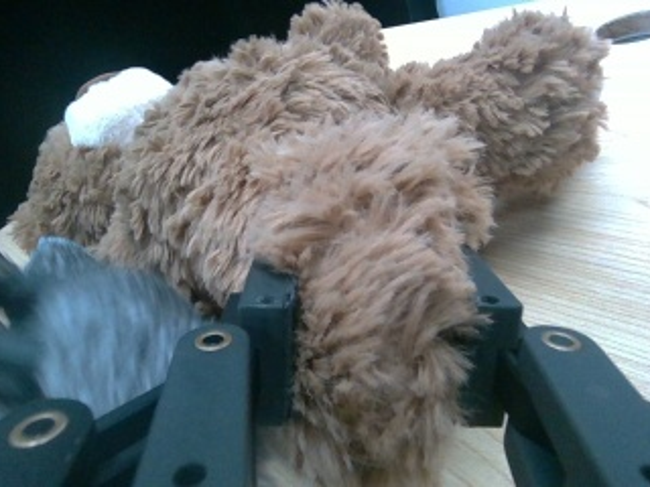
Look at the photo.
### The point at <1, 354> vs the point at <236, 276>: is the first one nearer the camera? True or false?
False

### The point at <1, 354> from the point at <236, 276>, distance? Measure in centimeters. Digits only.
8.2

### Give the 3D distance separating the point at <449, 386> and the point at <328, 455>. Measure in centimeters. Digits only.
2.5

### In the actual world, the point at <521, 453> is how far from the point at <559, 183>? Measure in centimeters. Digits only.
18.2

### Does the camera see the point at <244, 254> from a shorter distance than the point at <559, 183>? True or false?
True

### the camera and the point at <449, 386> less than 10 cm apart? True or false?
True

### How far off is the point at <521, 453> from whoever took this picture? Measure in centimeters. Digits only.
6.7

